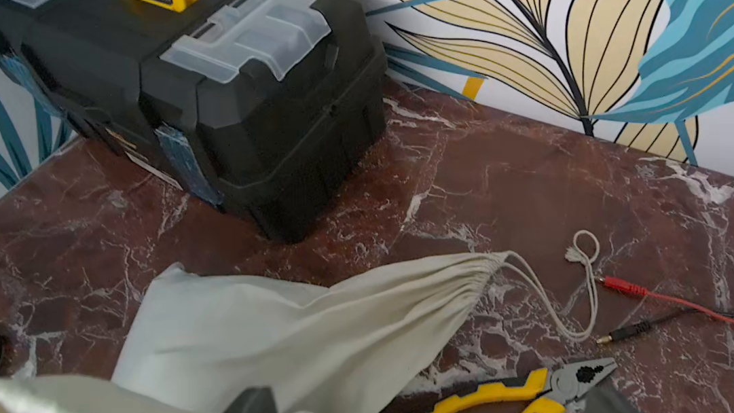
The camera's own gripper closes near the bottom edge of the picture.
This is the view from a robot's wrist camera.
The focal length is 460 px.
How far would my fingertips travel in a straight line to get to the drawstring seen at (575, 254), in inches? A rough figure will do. 15 in.
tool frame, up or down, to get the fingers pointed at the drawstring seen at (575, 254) Down.
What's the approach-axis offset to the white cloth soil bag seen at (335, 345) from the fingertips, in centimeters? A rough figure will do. 15 cm.
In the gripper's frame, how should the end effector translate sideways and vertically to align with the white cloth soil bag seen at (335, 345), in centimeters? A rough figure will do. Left by 6 cm; down by 15 cm.
